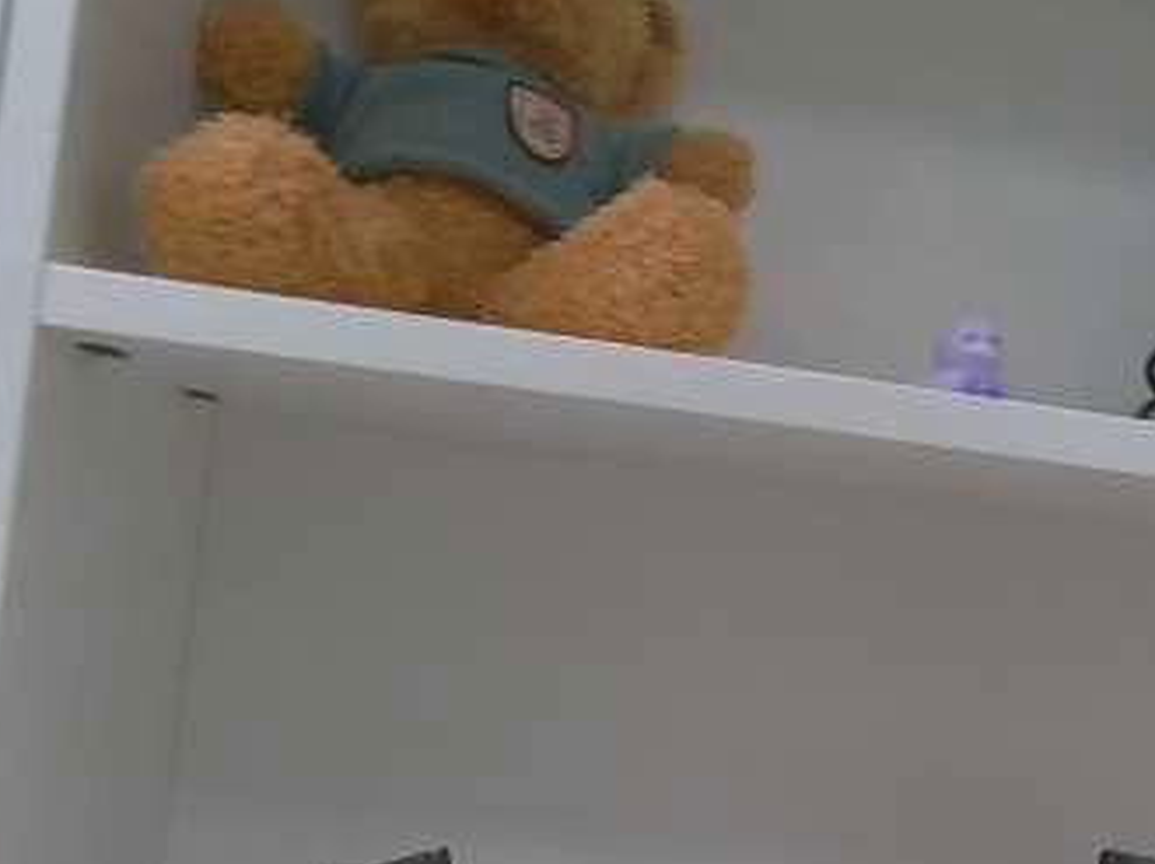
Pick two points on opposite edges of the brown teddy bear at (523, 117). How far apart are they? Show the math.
Actual size ≈ 21.7 cm
Edges: (199, 71), (747, 149)
Apparent size = √((747 - 199)² + (149 - 71)²) = 554 px
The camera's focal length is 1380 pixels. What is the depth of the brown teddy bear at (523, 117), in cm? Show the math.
Distance = focal length · actual size / apparent size = 1380 · 21.7 / 554 = 54.1 cm
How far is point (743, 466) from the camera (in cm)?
60.4
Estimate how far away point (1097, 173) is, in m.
0.69
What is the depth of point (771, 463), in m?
0.57
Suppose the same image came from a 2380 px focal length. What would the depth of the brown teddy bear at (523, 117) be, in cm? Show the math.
Distance = focal length · actual size / apparent size = 2380 · 21.7 / 554 = 93.2 cm
